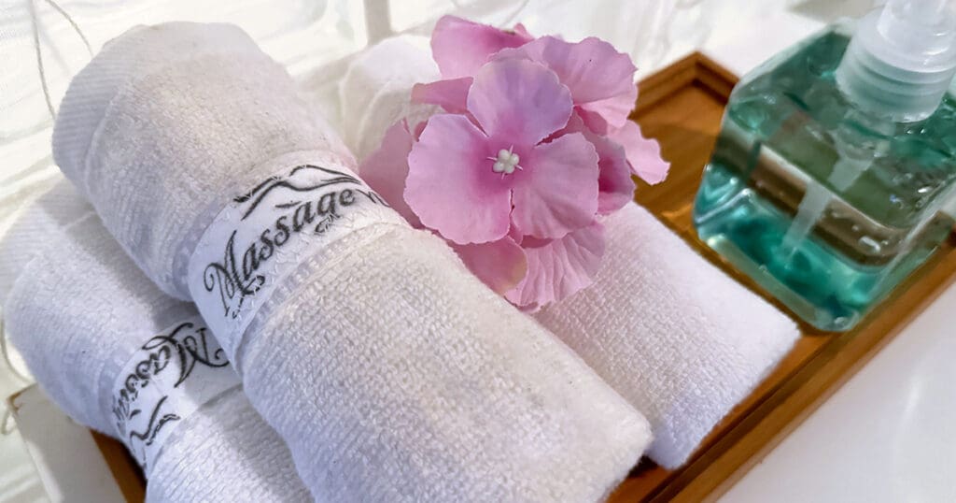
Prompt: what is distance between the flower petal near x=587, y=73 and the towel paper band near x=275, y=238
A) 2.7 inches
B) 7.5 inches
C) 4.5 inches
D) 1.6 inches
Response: C

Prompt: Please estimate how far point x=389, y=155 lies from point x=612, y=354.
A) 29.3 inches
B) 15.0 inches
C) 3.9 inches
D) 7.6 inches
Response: C

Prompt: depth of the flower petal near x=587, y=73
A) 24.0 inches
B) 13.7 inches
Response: B

